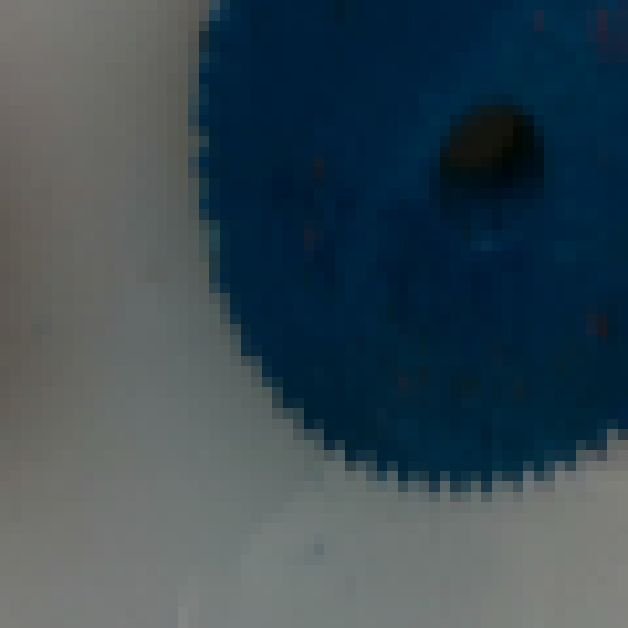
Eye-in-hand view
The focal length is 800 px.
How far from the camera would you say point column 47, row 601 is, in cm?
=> approx. 23.0 centimetres
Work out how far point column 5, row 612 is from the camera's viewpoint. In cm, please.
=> approx. 23.1 centimetres
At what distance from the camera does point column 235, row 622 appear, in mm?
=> approx. 230 millimetres
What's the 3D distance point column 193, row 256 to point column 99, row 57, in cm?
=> approx. 5.1 centimetres
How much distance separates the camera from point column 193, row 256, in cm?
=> approx. 18.8 centimetres
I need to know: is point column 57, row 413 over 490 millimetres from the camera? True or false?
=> false
